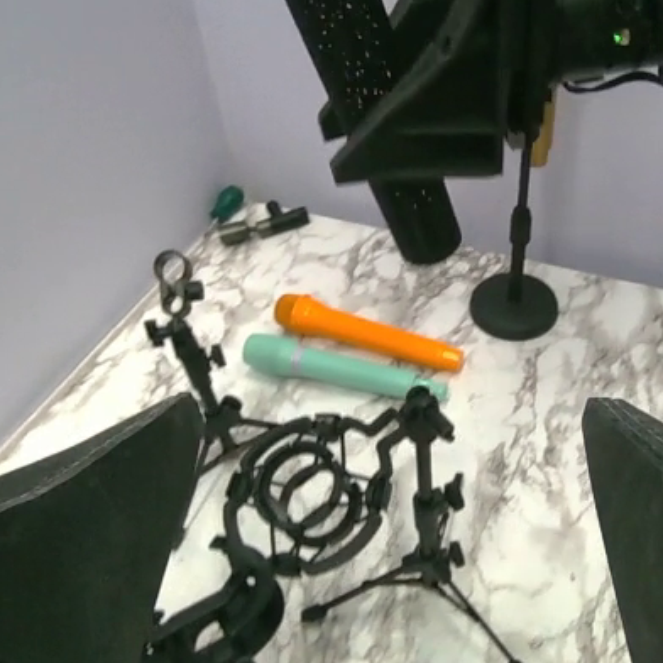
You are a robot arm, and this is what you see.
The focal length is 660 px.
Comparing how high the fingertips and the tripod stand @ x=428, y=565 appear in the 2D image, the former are higher.
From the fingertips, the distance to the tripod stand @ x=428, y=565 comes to 424mm.
